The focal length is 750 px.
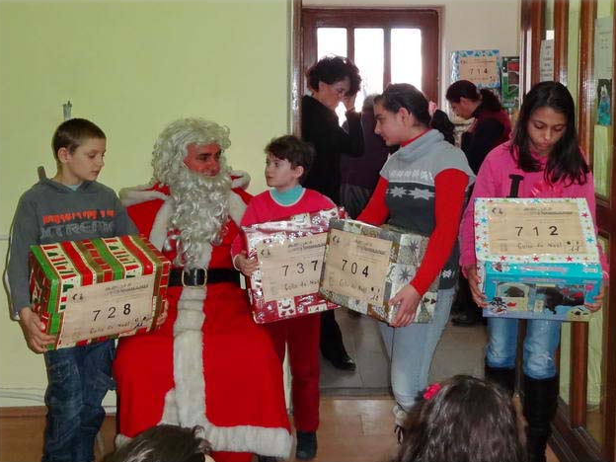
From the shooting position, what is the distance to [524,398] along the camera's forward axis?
8.70 ft

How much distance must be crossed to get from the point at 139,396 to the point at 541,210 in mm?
1429

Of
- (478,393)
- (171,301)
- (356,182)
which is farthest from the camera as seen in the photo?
(356,182)

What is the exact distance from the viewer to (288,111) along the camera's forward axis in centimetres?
321

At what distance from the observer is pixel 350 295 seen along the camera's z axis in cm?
241

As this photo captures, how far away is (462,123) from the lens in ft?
22.4

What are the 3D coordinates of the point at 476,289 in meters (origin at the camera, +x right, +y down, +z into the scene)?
(0.53, 0.18, 2.35)

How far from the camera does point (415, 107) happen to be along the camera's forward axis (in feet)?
7.88

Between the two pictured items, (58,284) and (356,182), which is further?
(356,182)

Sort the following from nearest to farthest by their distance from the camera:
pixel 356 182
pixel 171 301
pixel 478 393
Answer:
pixel 478 393
pixel 171 301
pixel 356 182

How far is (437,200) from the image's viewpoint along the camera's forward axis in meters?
2.30

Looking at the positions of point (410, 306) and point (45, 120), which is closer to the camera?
point (410, 306)

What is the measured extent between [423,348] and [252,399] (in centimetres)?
61

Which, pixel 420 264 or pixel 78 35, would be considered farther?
pixel 78 35

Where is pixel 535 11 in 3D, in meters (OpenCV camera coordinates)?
(1.03, -1.00, 3.38)

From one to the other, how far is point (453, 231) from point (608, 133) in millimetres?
792

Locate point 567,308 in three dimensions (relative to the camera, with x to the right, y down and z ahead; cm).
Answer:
(79, 24, 227)

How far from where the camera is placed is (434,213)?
92.8 inches

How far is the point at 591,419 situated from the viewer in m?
2.86

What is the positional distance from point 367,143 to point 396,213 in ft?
8.83

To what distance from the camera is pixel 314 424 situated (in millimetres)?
2938

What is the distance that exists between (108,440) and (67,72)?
61.8 inches

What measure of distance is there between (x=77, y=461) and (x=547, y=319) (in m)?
1.70
